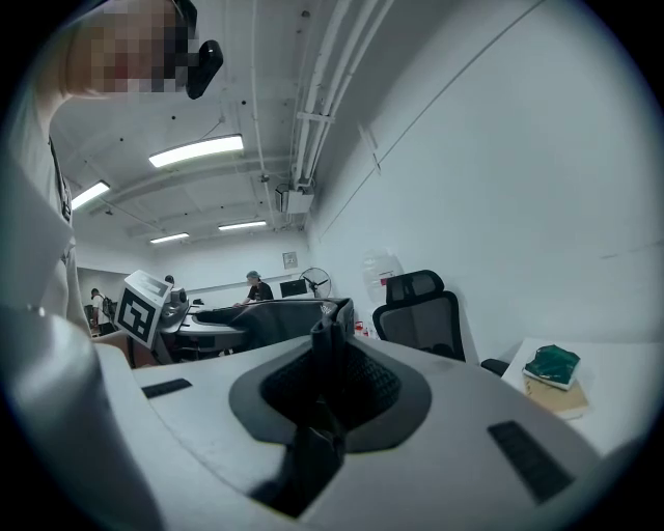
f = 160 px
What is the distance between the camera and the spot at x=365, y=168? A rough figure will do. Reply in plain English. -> The distance from the camera to the spot at x=365, y=168 comes out to 151 cm.
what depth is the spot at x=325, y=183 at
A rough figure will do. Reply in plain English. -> Relative to the camera, the spot at x=325, y=183 sits at a depth of 285 cm.
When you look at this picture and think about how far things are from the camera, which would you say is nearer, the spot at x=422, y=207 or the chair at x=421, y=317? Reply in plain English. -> The nearer to the camera, of the spot at x=422, y=207 and the chair at x=421, y=317, is the chair at x=421, y=317.
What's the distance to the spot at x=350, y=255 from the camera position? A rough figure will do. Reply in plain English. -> The picture puts the spot at x=350, y=255 at a depth of 235 cm.
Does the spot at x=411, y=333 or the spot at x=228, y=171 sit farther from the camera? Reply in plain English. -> Of the spot at x=411, y=333 and the spot at x=228, y=171, the more distant from the viewpoint is the spot at x=228, y=171.
